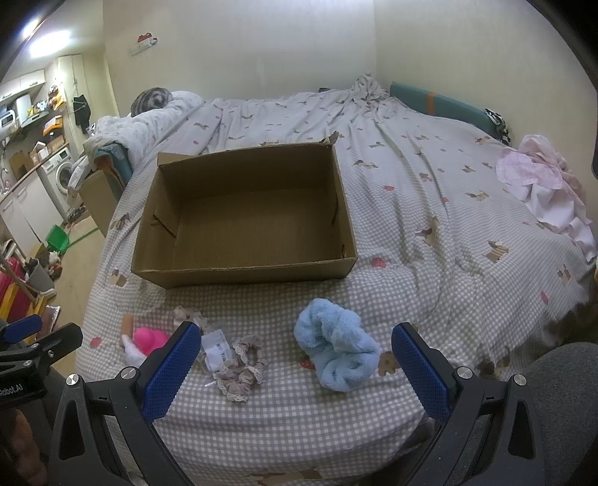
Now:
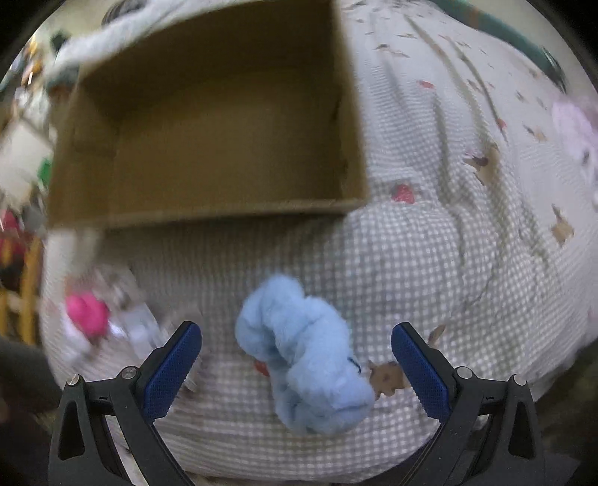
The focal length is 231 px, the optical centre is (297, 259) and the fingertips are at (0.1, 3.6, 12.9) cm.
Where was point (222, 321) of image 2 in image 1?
[276, 342]
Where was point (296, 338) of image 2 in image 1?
[335, 323]
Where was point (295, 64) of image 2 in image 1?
[306, 186]
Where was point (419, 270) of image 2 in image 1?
[392, 297]
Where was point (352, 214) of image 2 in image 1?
[349, 276]
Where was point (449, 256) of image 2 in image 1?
[409, 287]
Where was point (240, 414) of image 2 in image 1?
[293, 398]
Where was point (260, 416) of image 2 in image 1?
[307, 398]
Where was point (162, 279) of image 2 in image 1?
[227, 318]
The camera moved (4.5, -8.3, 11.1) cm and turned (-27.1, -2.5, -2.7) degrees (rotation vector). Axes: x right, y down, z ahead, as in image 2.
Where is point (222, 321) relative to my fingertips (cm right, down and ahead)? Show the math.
Same point in image 1: (276, 342)
Lens distortion: small
Corrected for the turn = (276, 342) rotated by (27.1, 2.5, 2.7) degrees = (286, 228)
Disparity in y = 228 - 321 = -93 px
Pixels from centre = 228 - 259 = -31 px
Depth = (focal length · move down - pixels from centre · move ahead) / disparity = (231 · (-8.3) - (-31) · 11.1) / (-93) = (-1917.3 - (-344.1)) / (-93) = -1573.2 / (-93) = 16.9 cm
Right of the camera ≈ -5.8 cm
Down from the camera ≈ 4.9 cm
Offset = (right, down, depth) - fingertips = (-5.8, 4.9, 16.9) - (0.1, 3.6, 12.9) = (-5.9, 1.3, 4.0) cm
Is that point where the fingertips would close? no
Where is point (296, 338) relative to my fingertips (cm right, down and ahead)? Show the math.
Same point in image 1: (335, 323)
Lens distortion: small
Corrected for the turn = (335, 323) rotated by (27.1, 2.5, 2.7) degrees = (344, 214)
Disparity in y = 214 - 338 = -124 px
Pixels from centre = 214 - 259 = -45 px
Depth = (focal length · move down - pixels from centre · move ahead) / disparity = (231 · (-8.3) - (-45) · 11.1) / (-124) = (-1917.3 - (-499.5)) / (-124) = -1417.8 / (-124) = 11.4 cm
Right of the camera ≈ -0.1 cm
Down from the camera ≈ 4.2 cm
Offset = (right, down, depth) - fingertips = (-0.1, 4.2, 11.4) - (0.1, 3.6, 12.9) = (-0.2, 0.6, -1.5) cm
Is that point where the fingertips would close? yes
